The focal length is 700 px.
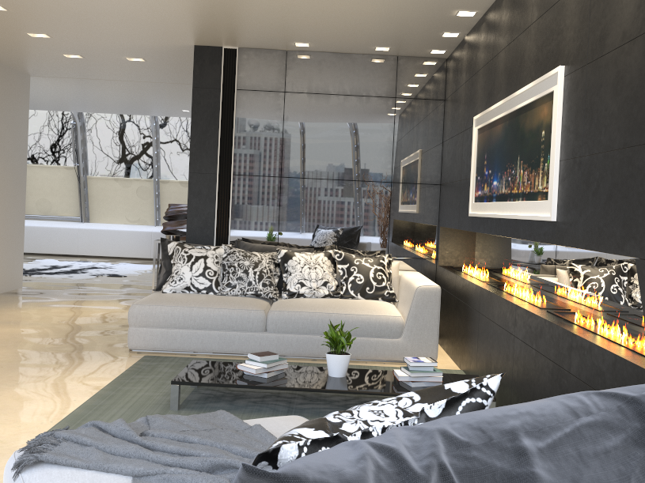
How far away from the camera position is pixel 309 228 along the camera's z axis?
727 cm

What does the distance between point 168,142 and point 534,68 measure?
11680mm

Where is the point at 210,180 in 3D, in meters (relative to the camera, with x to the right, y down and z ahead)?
(-1.15, -0.63, 7.25)

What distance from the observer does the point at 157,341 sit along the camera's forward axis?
19.4 feet

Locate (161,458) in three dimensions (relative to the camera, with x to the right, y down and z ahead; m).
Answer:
(-0.49, 0.67, 2.18)

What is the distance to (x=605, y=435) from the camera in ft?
4.13

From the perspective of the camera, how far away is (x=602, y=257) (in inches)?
154

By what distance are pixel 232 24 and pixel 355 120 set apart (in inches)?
64.5

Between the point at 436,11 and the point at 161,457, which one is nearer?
the point at 161,457

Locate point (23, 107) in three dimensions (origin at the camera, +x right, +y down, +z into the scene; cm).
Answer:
(-401, -180, 945)

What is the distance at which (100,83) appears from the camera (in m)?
9.92

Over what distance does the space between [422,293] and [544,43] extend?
255 centimetres

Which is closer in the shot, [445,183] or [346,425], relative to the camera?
[346,425]

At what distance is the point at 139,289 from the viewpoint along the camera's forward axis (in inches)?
398

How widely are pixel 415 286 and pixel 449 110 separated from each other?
1.96 m

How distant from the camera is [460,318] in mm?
5960

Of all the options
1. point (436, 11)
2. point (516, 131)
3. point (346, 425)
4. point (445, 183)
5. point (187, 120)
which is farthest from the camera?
point (187, 120)

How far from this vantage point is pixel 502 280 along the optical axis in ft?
19.2

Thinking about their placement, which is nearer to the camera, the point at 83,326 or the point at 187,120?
the point at 83,326

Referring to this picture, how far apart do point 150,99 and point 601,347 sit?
31.6ft

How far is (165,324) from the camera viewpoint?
591cm

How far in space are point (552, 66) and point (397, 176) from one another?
11.5 ft

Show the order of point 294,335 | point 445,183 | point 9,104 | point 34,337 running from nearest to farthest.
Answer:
point 294,335 → point 34,337 → point 445,183 → point 9,104
